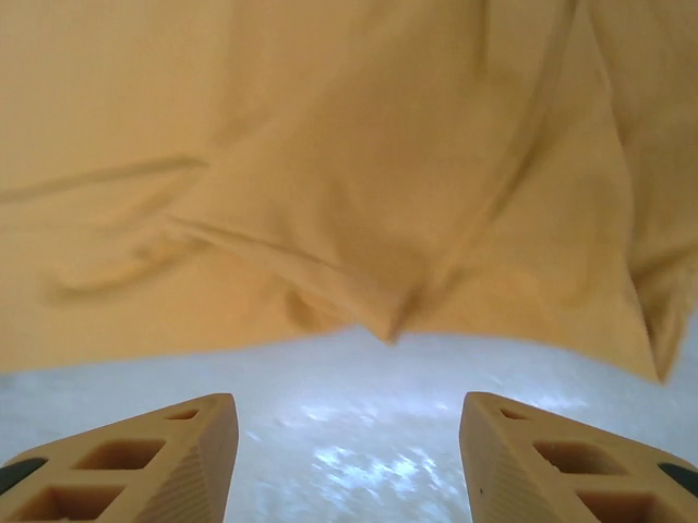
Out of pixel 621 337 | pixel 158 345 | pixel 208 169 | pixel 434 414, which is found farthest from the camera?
pixel 158 345

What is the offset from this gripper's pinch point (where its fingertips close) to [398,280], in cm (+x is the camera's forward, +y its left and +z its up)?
(9.8, -2.3, 2.4)

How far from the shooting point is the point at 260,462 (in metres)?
0.229

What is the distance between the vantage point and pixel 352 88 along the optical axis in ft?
0.619

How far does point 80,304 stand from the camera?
256 millimetres

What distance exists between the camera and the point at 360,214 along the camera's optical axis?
0.194 m

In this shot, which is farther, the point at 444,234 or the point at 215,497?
the point at 444,234

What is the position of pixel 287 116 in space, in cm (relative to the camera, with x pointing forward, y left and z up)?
(20.0, 2.8, 6.7)

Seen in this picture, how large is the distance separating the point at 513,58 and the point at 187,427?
0.171 m

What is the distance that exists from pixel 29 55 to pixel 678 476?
0.329 meters

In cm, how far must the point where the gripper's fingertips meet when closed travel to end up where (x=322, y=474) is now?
14.6

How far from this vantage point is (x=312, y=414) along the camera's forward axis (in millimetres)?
215

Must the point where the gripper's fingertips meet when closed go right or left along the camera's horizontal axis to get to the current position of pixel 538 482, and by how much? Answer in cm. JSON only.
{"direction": "right", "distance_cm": 2.6}

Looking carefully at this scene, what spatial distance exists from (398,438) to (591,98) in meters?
0.166

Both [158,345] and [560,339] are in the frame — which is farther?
[158,345]

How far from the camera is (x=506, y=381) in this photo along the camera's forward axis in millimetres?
183

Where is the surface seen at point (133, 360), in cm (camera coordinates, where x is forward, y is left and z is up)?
(24.8, 12.4, -5.9)

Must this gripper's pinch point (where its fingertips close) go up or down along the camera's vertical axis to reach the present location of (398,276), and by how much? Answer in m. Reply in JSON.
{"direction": "up", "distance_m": 0.026}

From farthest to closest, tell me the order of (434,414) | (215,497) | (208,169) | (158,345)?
(158,345), (208,169), (434,414), (215,497)

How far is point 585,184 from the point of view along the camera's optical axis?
0.165 metres

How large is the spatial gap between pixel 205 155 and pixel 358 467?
0.569 ft

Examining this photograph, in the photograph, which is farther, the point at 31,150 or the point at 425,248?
the point at 31,150

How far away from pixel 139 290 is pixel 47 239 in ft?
0.240

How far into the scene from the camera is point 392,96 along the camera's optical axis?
0.184m

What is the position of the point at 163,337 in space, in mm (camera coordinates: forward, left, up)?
(239, 102, -44)

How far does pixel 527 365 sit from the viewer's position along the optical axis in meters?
0.180

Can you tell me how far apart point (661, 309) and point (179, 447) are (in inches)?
6.85
